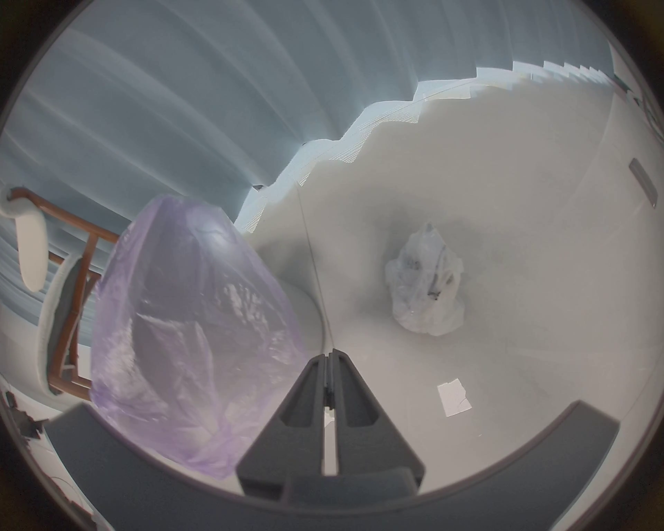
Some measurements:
Compare the point at [427, 118] with the point at [407, 347]: which one is closer to the camera?
1. the point at [427, 118]
2. the point at [407, 347]
-> 2.
Quick one: depth of the point at [485, 209]?
1. 184 centimetres
2. 40 centimetres
3. 86 centimetres
4. 18 centimetres
-> 4.
What's the distance to the point at [387, 338] from the camera position?
1. 20 centimetres
2. 10 centimetres
3. 42 centimetres
-> 1.
Let me know the depth of the point at [446, 300].
1. 15 centimetres
2. 7 centimetres
-> 1.
